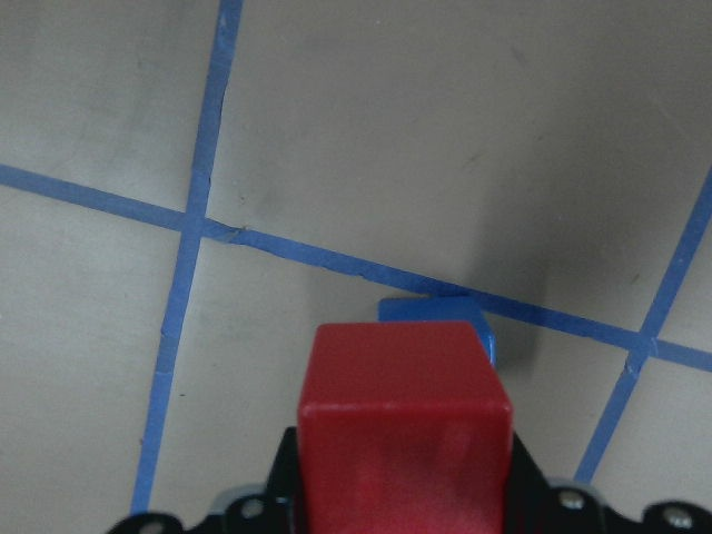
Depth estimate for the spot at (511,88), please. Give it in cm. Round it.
23 cm, roughly.
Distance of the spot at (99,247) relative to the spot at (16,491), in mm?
Somewhere around 162 mm.
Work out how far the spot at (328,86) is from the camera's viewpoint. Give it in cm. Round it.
The depth is 23 cm.
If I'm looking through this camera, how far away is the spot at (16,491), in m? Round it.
Around 0.30 m.
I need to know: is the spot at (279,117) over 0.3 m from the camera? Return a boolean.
False
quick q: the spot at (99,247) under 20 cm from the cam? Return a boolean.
False
